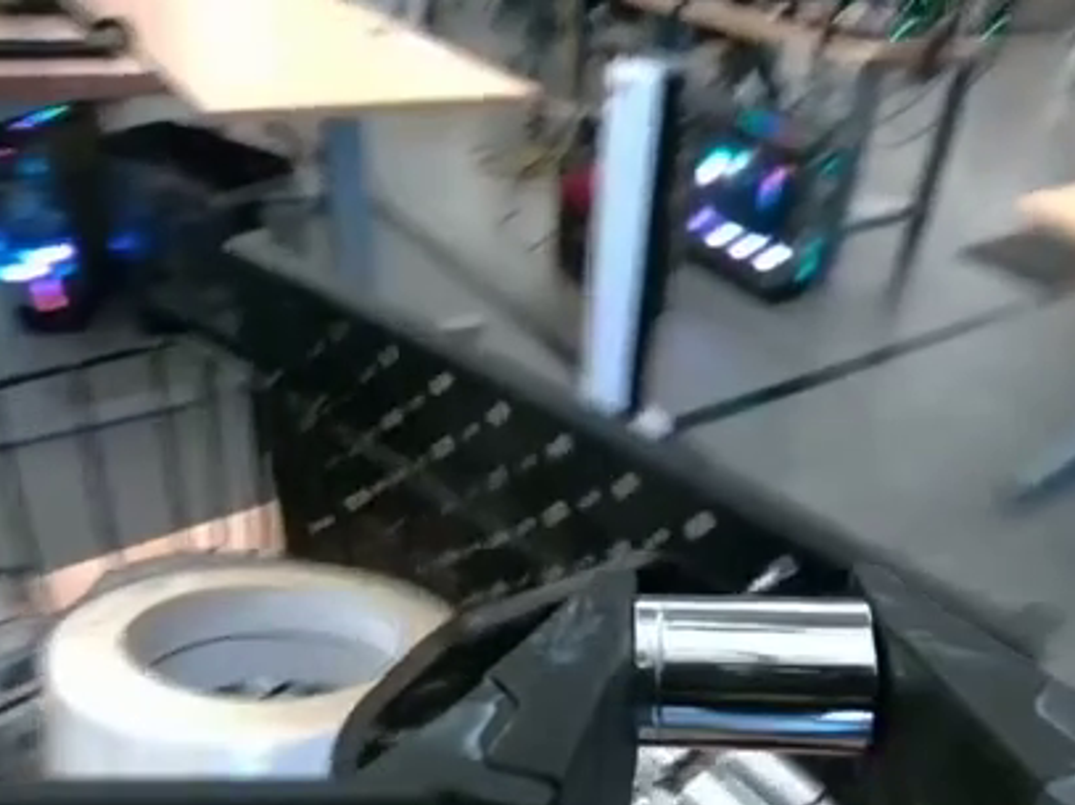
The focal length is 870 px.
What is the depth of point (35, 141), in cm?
198.4
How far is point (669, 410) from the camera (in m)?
2.343
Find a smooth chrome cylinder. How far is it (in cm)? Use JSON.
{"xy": [754, 663], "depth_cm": 9.0}
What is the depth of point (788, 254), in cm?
287.0
